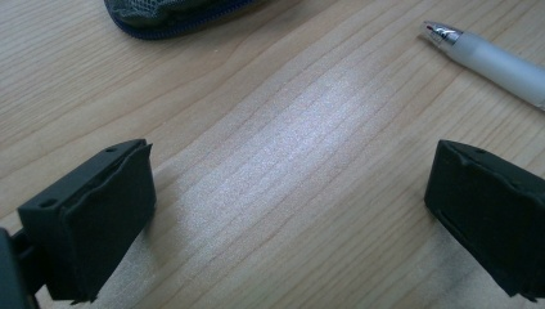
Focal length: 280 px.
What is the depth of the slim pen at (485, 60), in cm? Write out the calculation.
Actual span ≈ 1.1 cm
Edge pixels: (480, 72), (494, 46)
Span in the image = √((494 - 480)² + (72 - 46)²) = 30 px
Distance from the camera = focal length × actual span / span in the image = 280 × 1.1 / 30 = 10.3 cm
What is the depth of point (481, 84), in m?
0.12
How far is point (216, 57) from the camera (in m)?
0.12
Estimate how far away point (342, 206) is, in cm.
9.6
